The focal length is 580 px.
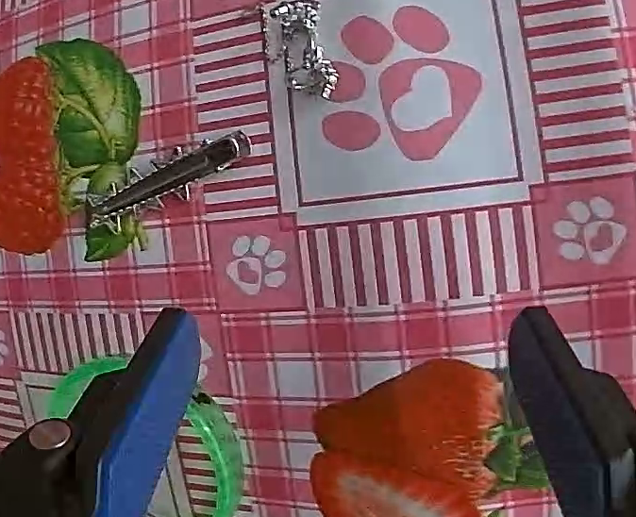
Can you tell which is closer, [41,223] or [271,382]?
[271,382]

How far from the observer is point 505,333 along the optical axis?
153 millimetres

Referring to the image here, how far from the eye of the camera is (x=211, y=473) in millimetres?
187

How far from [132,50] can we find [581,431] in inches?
6.80

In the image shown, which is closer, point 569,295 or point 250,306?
point 569,295

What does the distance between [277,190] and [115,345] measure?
0.268 feet

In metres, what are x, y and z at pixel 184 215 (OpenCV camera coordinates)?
(-0.042, -0.013, 0.179)

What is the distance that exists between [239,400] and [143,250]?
0.057 metres

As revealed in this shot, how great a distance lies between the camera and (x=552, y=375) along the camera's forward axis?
0.291ft

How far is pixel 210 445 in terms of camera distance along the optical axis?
17.1 cm

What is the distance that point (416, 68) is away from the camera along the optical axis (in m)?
0.152

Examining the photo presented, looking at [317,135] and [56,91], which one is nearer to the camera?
[317,135]

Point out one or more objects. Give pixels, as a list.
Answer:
- green bangle (203,458)

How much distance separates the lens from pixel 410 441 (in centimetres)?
16.4

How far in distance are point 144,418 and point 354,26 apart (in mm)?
120

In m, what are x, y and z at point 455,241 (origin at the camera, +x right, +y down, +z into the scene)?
(0.037, -0.004, 0.154)

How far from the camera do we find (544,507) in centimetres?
15.5

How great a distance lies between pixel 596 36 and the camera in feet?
0.446
